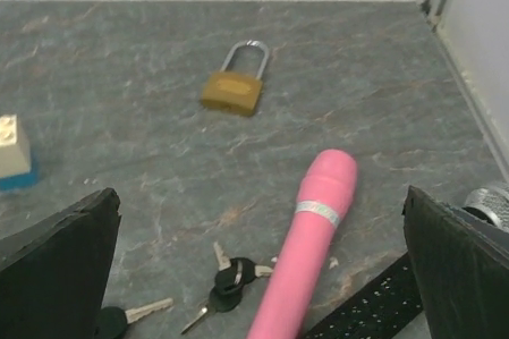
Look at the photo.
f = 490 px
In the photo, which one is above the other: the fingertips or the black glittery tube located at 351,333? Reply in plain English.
In the photo, the fingertips are above the black glittery tube located at 351,333.
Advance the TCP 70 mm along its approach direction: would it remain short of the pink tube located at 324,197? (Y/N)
Y
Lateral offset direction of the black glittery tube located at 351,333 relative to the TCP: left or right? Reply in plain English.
Hmm, right.
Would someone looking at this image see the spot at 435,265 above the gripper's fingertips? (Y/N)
N.
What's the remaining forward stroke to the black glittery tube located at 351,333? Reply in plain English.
I'd say 27 mm.
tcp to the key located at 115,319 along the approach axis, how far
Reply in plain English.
It's 42 mm.
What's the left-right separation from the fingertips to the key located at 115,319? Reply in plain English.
About 106 mm to the left.
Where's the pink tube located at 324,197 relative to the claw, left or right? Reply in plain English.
Right, judging by the image.
